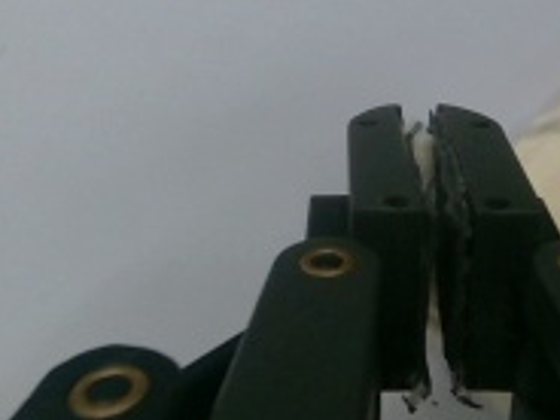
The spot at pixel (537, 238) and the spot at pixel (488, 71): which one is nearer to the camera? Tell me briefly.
Should be the spot at pixel (537, 238).
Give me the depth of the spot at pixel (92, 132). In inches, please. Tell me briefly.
Looks like 8.5 in.
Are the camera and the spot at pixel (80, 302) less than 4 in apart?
no
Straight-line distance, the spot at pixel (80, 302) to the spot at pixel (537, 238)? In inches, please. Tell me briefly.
Around 5.4 in, point to point.
